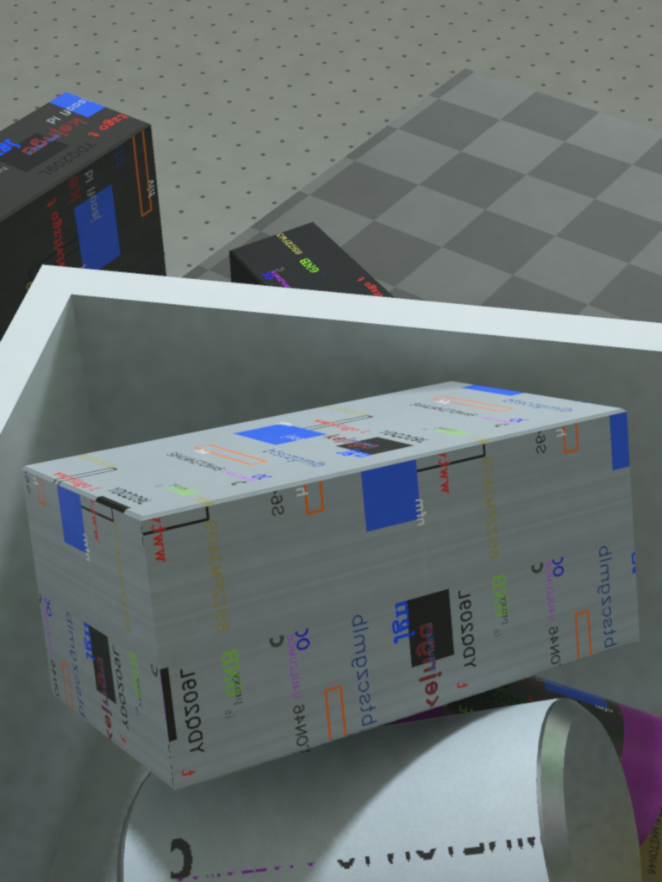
Prompt: How long is the box @ [329, 569]? (in cm) Digits only.
Response: 15.2

Prompt: what depth is the box @ [329, 569] at
(in cm) Digits only.
Response: 33.6

